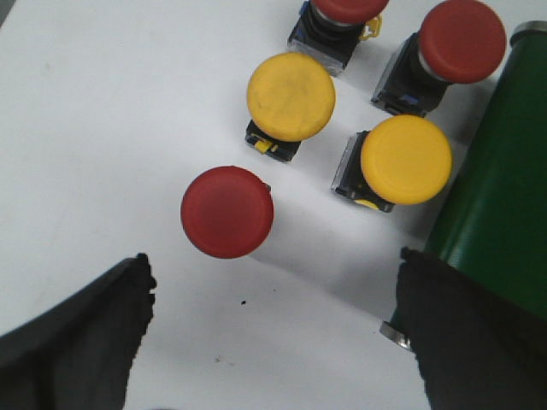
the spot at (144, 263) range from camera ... 11.7 centimeters.
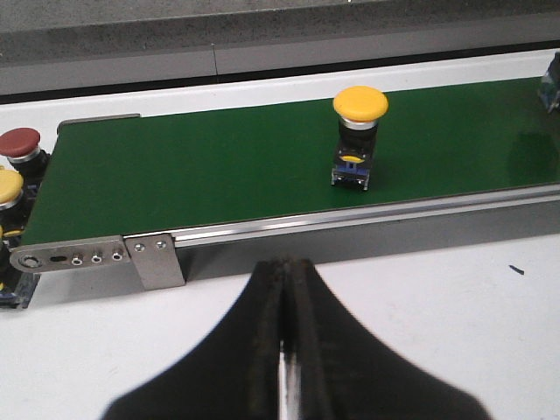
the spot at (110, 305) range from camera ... 35.6 centimeters.
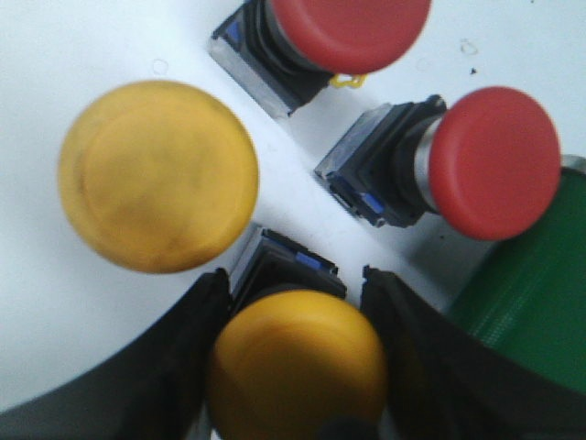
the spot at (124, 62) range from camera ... 15.2 centimeters.
